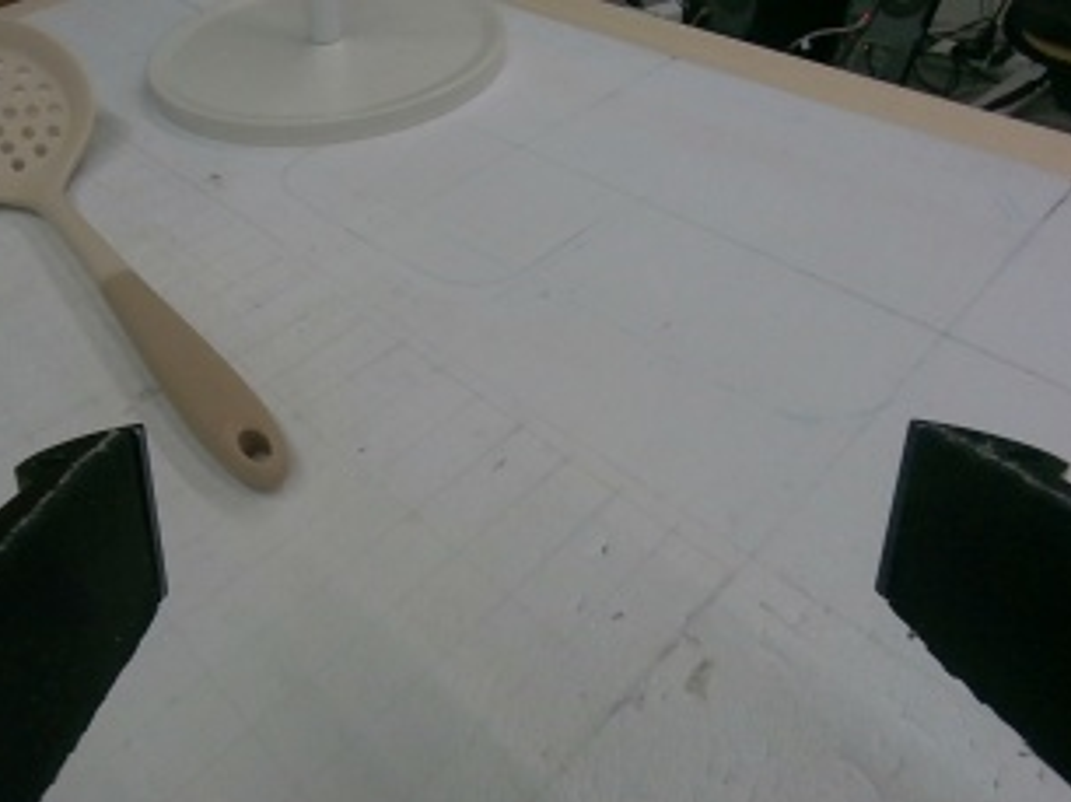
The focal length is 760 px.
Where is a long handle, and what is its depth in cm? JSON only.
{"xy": [222, 411], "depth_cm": 23.8}
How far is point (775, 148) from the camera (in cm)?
35.2
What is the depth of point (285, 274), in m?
0.310
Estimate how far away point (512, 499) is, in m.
0.227
